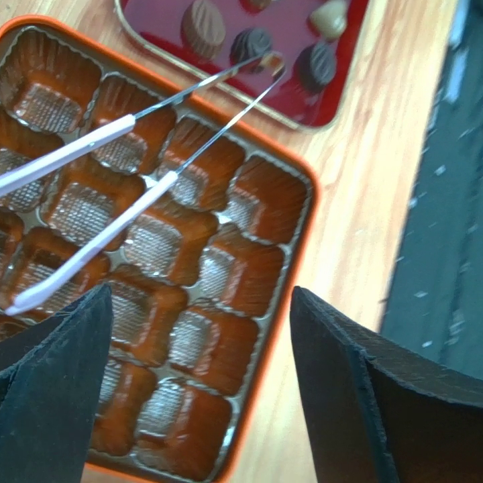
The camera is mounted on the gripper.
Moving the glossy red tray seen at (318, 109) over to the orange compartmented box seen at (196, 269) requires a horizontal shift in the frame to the left.
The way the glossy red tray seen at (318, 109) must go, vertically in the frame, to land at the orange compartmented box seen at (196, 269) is down.
